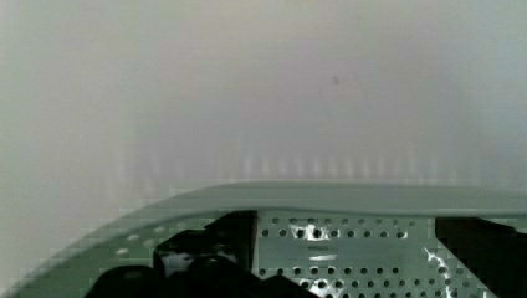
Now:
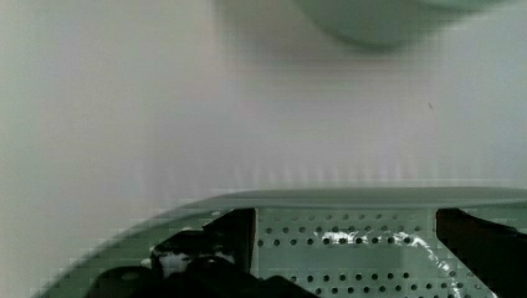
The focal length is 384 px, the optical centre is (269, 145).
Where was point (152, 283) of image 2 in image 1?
on the gripper
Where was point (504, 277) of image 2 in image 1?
on the gripper
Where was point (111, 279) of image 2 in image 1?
on the gripper
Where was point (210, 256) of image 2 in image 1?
on the gripper
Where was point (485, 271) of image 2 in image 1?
on the gripper
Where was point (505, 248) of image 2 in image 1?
on the gripper
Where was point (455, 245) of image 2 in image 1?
on the gripper
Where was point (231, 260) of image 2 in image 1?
on the gripper
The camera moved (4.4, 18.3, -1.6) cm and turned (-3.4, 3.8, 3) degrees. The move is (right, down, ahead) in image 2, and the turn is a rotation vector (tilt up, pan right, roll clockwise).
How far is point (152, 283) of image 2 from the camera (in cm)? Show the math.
In image 1: it moves with the camera, so can't triangulate
Depth ≈ 9.5 cm
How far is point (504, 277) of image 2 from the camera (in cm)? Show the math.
In image 1: it moves with the camera, so can't triangulate
Depth ≈ 12.6 cm
